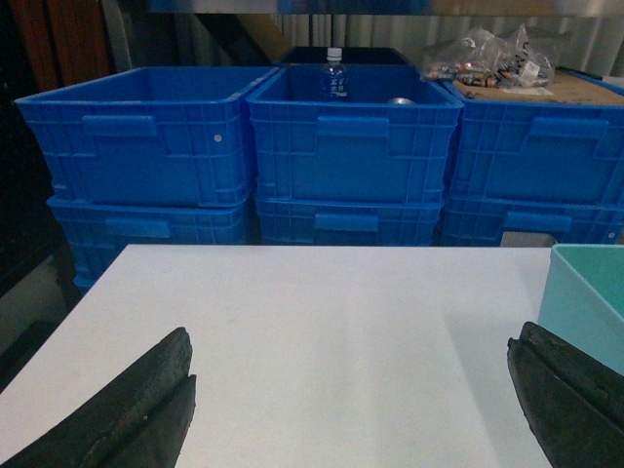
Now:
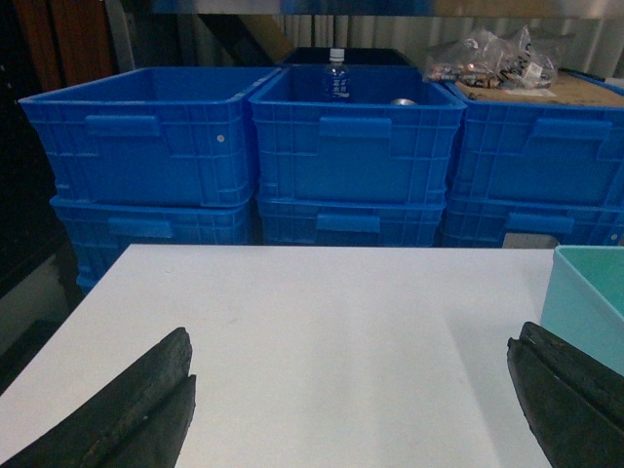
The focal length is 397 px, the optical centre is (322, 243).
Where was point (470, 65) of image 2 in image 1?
[467, 64]
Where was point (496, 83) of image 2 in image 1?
[494, 82]
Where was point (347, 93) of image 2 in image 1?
[345, 92]
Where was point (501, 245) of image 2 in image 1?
[499, 244]
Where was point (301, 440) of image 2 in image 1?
[299, 439]
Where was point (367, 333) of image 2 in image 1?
[365, 333]
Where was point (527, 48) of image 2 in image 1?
[525, 47]
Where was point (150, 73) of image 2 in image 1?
[147, 73]
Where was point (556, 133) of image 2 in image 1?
[553, 131]
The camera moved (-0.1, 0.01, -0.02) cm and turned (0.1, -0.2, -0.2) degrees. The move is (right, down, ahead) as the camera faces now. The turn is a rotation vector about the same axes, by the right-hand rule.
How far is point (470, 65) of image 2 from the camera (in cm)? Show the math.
Same point in image 1: (467, 64)
Lens distortion: small
With the camera's turn undone = (467, 64) rotated by (-0.1, 0.2, 0.2) degrees = (469, 65)
Parallax in x = 469 − 470 = -1 px, too small to triangulate
Estimated depth ≈ 76.5 cm
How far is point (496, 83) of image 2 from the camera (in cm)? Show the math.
Same point in image 1: (494, 82)
Lens distortion: small
With the camera's turn undone = (494, 82) rotated by (-0.1, 0.2, 0.2) degrees = (496, 83)
Parallax in x = 496 − 496 = 0 px, too small to triangulate
Estimated depth ≈ 75.9 cm
